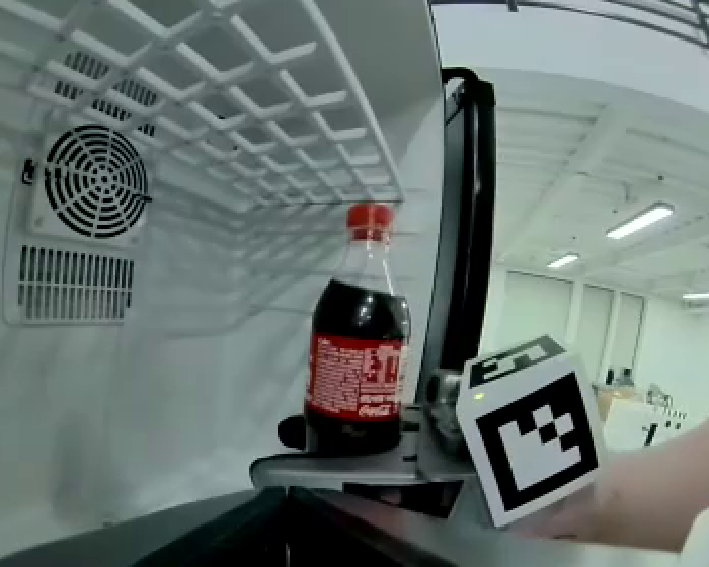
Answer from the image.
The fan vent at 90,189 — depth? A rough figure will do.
0.15 meters
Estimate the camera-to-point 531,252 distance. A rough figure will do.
5.28 meters
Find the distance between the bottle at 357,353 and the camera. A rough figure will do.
0.16 meters
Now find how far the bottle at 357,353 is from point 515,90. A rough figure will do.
2.23 meters
